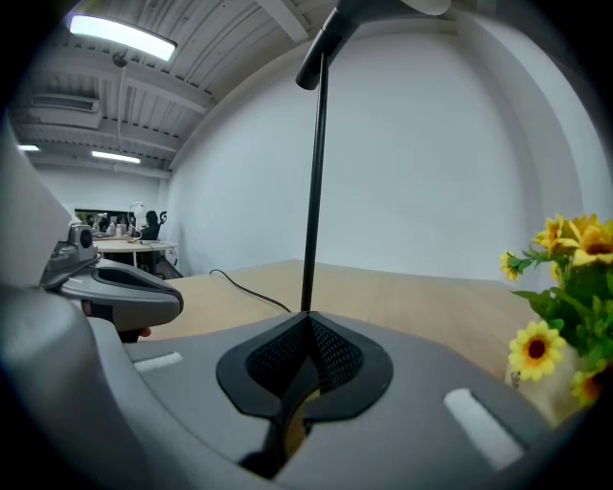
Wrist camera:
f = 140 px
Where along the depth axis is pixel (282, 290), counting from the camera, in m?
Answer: Approximately 0.332 m.
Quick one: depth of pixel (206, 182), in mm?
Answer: Approximately 1485 mm.
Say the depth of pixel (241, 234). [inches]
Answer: It's roughly 43.9 in from the lens.
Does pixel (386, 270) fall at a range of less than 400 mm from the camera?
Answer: no
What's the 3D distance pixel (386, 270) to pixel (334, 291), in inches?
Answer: It comes to 13.6 in.
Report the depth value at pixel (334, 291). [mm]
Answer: Maybe 343 mm.
